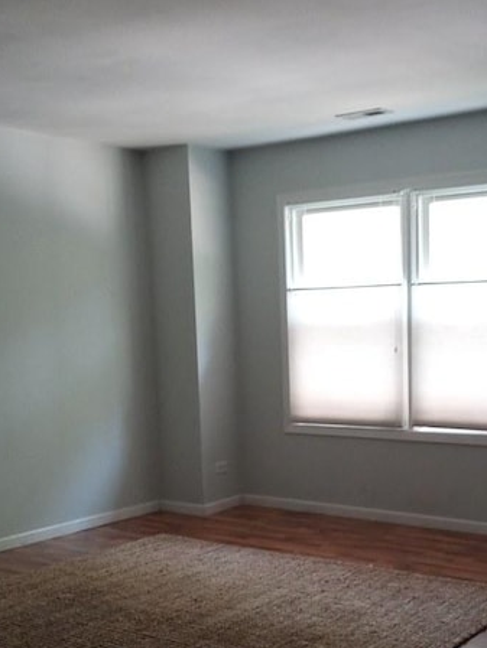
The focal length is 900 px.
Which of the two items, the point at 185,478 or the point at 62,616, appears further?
the point at 185,478

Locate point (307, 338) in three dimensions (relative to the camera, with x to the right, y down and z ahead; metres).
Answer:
(0.45, 0.11, 6.40)

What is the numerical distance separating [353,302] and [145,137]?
5.72 ft

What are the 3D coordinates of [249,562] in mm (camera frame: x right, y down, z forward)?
(29, 1348, 5008)

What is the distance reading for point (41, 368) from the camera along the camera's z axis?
5.95 meters

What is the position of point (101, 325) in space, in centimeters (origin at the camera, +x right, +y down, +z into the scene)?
(-97, 2, 636)

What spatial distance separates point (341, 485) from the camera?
6.23m

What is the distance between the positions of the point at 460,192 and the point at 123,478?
9.97ft

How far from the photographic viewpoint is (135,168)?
6673 millimetres

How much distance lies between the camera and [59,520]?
19.7 feet

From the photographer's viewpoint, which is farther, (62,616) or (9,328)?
(9,328)

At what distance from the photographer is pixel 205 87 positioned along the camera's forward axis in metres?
4.84

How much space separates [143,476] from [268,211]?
6.97 feet

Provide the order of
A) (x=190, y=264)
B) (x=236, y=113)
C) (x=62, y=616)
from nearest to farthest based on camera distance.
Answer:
(x=62, y=616) → (x=236, y=113) → (x=190, y=264)

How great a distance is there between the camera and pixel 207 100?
16.8 ft

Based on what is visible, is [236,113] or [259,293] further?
[259,293]

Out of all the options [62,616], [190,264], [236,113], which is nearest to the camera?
[62,616]

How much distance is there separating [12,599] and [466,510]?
9.20 feet

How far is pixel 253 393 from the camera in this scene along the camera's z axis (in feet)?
22.1

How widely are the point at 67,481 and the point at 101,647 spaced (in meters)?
2.39

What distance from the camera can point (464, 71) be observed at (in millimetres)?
4566

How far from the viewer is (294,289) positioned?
254 inches

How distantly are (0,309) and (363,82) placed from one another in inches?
102
